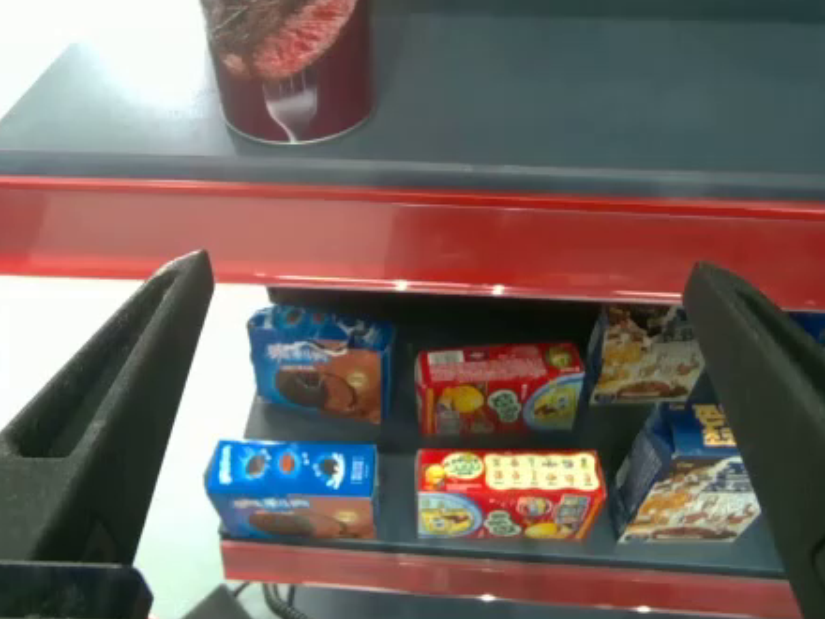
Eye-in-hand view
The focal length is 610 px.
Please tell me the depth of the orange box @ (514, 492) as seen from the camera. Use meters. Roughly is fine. 0.44 m.
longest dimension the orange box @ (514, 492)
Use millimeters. 136 mm.
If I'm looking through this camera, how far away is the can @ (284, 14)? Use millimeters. 190 mm.
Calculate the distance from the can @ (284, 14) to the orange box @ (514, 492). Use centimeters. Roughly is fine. 36 cm.
